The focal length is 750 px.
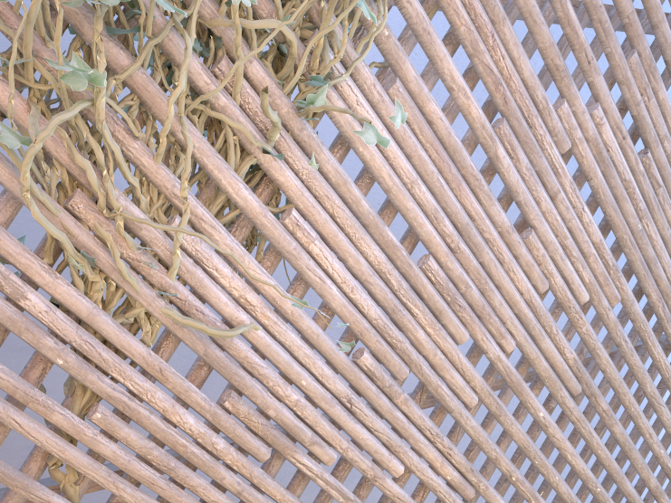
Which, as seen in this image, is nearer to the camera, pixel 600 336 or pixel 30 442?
pixel 30 442

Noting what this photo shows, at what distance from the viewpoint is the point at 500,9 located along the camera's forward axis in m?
1.72

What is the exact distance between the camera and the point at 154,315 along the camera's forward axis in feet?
4.11

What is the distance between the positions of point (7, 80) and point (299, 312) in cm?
55

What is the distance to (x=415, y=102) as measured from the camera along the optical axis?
5.29ft

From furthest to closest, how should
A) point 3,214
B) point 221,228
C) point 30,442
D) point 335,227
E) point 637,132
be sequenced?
1. point 30,442
2. point 637,132
3. point 335,227
4. point 221,228
5. point 3,214

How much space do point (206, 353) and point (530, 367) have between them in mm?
1038

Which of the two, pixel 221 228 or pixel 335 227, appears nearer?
pixel 221 228

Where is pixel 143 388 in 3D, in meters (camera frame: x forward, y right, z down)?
(1.22, -0.31, 0.20)

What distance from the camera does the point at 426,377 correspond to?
161 cm

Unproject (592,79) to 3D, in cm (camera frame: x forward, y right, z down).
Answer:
(191, 55, -33)

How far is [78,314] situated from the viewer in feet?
3.85

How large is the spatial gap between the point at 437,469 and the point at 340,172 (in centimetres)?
64

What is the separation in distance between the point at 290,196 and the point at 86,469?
0.59m

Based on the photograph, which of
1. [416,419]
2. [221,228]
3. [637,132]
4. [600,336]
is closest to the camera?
[221,228]

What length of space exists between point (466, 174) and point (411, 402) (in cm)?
45

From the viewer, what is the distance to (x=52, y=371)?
250 centimetres

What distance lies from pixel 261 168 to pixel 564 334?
3.13ft

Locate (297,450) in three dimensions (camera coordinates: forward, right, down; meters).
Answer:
(1.40, -0.07, 0.35)

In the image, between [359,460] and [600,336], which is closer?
[359,460]

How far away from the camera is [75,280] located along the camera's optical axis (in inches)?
46.6

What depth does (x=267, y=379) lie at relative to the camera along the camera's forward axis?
1.37 meters

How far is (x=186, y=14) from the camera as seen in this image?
1.31m
